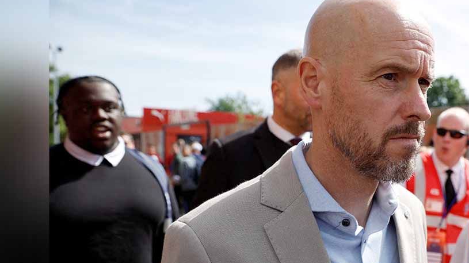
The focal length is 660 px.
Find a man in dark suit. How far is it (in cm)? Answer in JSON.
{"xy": [260, 139], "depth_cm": 219.1}
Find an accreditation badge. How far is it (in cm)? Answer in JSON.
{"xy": [435, 248], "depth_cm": 262.6}
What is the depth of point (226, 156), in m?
2.15
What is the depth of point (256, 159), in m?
2.13
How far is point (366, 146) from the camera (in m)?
1.25
